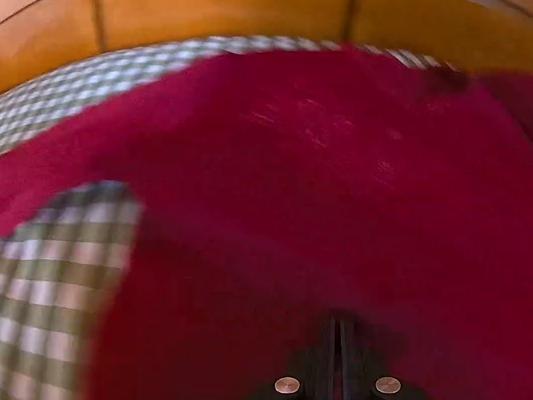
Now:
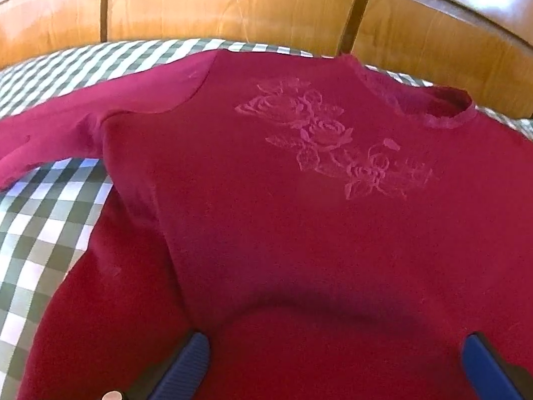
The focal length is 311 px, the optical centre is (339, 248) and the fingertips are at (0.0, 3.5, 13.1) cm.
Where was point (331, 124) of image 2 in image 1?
[340, 123]
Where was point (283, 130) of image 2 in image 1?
[293, 136]
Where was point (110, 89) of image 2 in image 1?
[120, 106]
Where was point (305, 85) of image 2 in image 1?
[311, 83]
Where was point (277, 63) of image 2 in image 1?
[280, 62]
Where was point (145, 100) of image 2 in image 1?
[158, 116]
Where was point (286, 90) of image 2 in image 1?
[293, 91]
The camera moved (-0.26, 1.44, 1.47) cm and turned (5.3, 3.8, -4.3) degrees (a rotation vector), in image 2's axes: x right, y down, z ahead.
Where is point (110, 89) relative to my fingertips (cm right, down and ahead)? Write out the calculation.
In image 1: (120, 106)
Lens distortion: too large to triangulate
Depth by eye ≈ 18.8 cm
Right of the camera ≈ -19.9 cm
Down from the camera ≈ -13.8 cm
Offset = (right, down, depth) - fingertips = (-19.9, -13.8, 18.8) - (0.0, 3.5, 13.1) = (-19.9, -17.3, 5.7) cm
Between the fingers? no
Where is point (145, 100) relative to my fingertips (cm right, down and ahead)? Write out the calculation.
In image 1: (158, 116)
Lens distortion: too large to triangulate
Depth by eye ≈ 18.2 cm
Right of the camera ≈ -14.6 cm
Down from the camera ≈ -11.2 cm
Offset = (right, down, depth) - fingertips = (-14.6, -11.2, 18.2) - (0.0, 3.5, 13.1) = (-14.6, -14.7, 5.1) cm
Between the fingers? no
